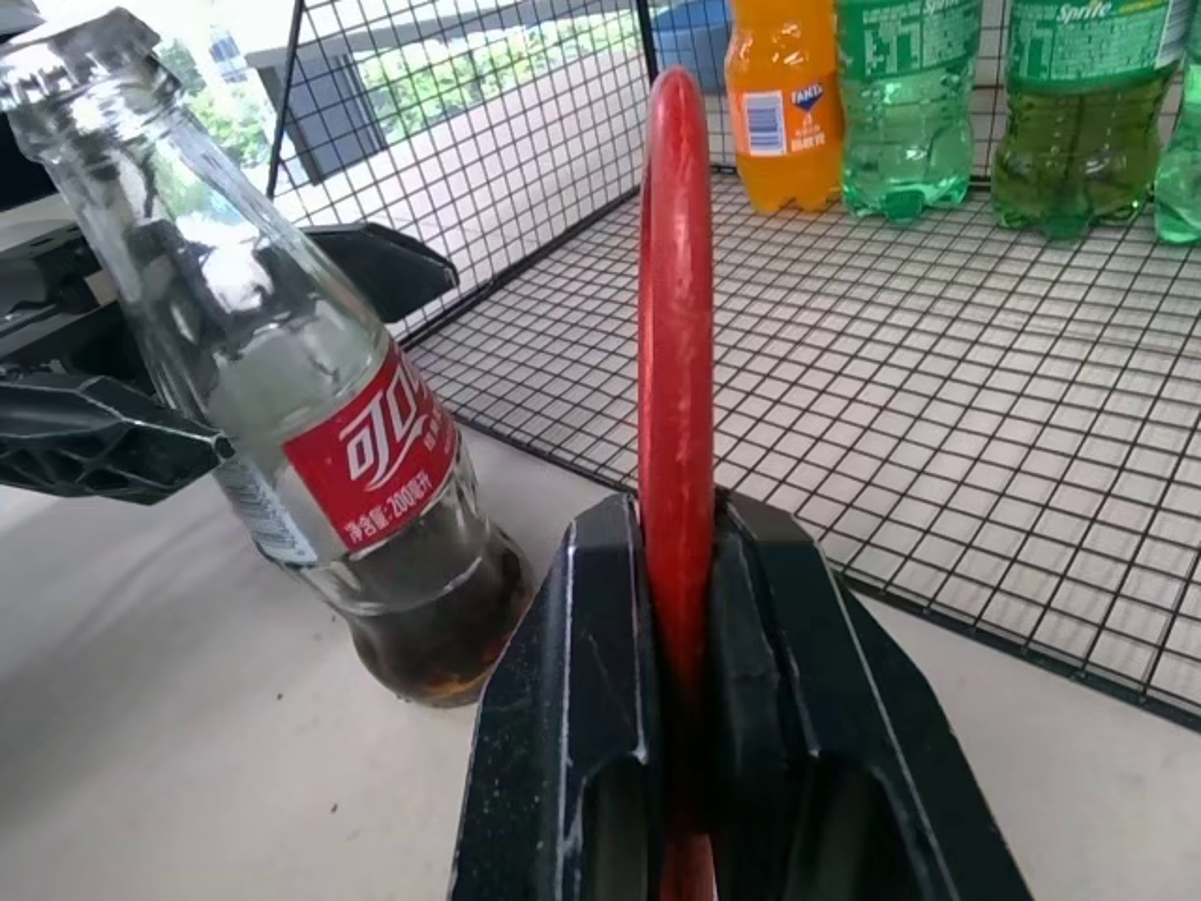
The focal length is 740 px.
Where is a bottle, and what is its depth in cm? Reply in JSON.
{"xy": [348, 479], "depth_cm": 16.8}
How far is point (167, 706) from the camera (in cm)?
24.2
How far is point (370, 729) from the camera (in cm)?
21.9
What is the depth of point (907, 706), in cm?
6.1
